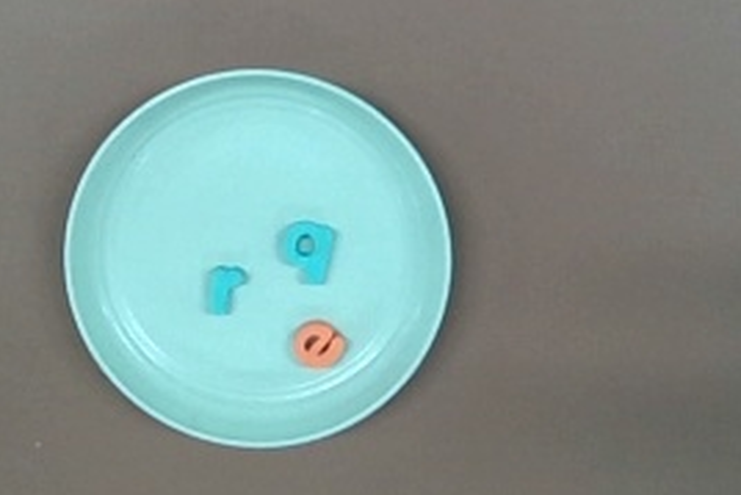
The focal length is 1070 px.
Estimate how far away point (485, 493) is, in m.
0.591
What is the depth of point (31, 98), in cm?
56.4
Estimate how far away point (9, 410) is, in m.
0.590
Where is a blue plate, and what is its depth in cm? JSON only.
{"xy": [255, 255], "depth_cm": 57.0}
